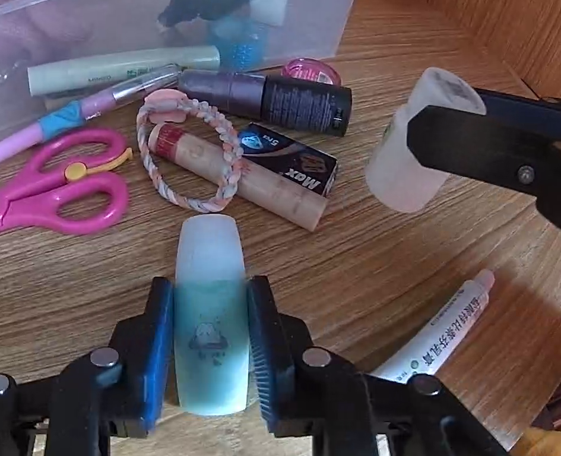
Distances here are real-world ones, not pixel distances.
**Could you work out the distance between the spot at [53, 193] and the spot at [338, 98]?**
Around 5 in, point to point.

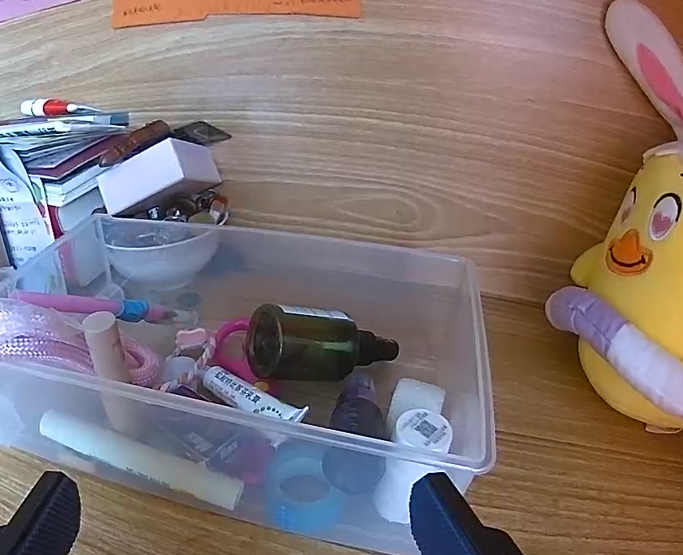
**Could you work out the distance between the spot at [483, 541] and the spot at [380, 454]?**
Around 3 in, point to point.

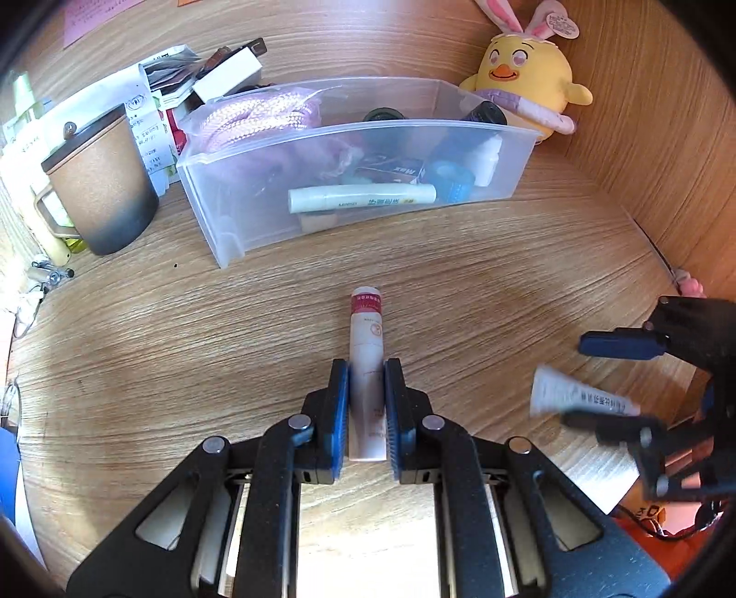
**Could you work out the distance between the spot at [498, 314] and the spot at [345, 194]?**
Around 5 in, point to point.

